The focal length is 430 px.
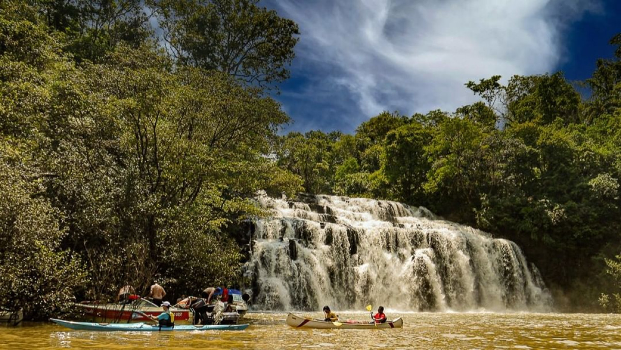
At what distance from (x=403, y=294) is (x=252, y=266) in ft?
28.2

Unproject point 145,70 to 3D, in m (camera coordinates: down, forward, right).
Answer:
(-3.94, 16.30, -6.25)

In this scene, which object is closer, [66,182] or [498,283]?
[66,182]

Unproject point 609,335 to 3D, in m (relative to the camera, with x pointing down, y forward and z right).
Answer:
(4.37, 11.72, 8.13)

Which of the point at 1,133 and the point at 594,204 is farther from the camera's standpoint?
the point at 594,204

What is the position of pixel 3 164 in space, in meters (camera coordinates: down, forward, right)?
(-0.28, 11.94, -8.51)

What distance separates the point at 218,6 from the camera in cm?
3991

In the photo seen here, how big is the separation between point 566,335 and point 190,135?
15.4m

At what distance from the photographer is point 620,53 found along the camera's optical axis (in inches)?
2271

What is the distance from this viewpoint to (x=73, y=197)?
15297mm

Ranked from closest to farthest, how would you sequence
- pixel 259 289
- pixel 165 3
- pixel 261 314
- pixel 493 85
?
pixel 261 314 → pixel 259 289 → pixel 165 3 → pixel 493 85

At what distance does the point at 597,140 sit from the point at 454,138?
13.7 meters

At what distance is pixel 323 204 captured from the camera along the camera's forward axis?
33656 mm

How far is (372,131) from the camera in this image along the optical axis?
5925 cm

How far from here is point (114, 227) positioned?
595 inches

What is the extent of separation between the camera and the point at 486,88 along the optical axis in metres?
50.8

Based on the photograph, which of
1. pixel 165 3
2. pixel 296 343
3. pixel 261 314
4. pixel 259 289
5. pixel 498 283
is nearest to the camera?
pixel 296 343

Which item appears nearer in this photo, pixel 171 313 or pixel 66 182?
pixel 171 313

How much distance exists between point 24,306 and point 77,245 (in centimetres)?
473

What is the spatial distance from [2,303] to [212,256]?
650 cm

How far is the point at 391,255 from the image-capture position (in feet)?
84.1

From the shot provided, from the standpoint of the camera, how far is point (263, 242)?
2456 centimetres

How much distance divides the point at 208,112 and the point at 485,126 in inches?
1294
